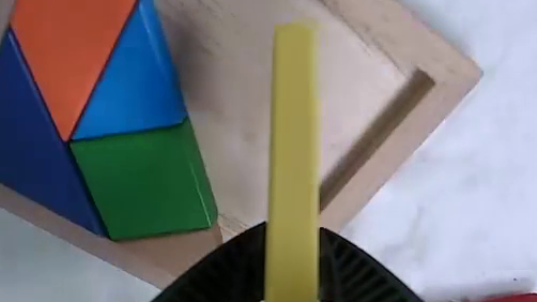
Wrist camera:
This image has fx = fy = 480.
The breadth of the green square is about 3.7 cm.
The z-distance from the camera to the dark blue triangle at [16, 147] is 14.9 cm.
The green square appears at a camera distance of 15.3 cm.
